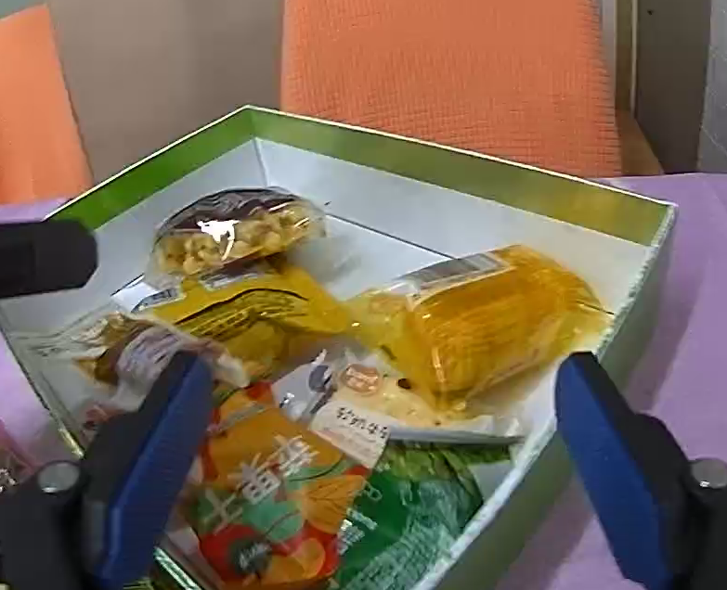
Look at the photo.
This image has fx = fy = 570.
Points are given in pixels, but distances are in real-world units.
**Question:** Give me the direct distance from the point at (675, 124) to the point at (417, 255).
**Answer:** about 82.4 centimeters

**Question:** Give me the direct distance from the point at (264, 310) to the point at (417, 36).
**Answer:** about 42.6 centimeters

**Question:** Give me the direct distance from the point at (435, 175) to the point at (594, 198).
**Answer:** about 8.6 centimeters

